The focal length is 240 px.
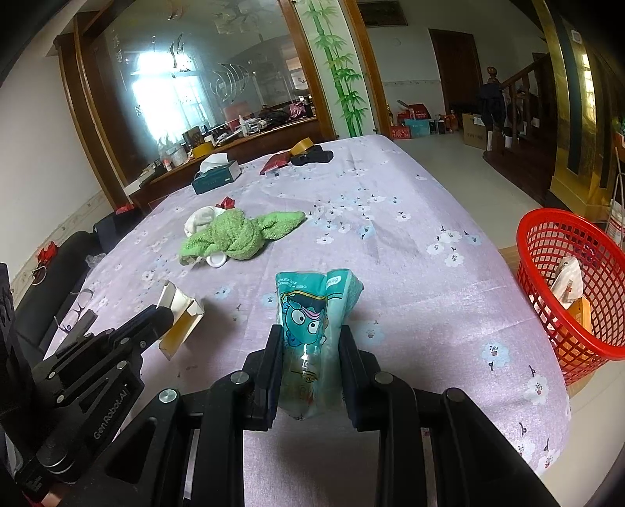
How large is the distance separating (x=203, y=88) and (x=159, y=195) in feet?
2.154

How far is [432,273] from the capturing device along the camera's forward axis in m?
0.202

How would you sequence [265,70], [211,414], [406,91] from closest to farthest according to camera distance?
[211,414], [265,70], [406,91]

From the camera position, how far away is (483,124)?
2.080 m

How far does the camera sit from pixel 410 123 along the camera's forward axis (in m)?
3.202

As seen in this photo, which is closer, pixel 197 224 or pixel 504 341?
pixel 504 341

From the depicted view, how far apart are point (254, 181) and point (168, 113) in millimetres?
1040

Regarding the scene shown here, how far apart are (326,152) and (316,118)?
0.445 meters

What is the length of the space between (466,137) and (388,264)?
12.140 feet

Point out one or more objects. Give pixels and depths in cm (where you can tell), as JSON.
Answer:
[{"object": "teal tissue pack", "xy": [309, 312], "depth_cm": 12.0}, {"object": "red mesh basket", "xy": [547, 312]}]

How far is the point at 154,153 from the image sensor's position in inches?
47.32

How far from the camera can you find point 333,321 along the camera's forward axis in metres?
0.115

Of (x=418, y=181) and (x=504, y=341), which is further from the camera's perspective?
(x=418, y=181)

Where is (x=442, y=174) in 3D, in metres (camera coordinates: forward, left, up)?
(2.040, -1.382, 0.973)

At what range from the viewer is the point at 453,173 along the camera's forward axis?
2.009 meters

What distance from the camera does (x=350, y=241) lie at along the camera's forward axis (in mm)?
281

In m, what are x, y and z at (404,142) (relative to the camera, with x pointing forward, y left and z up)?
(3.089, -1.485, 1.945)

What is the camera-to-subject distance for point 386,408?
0.218 feet
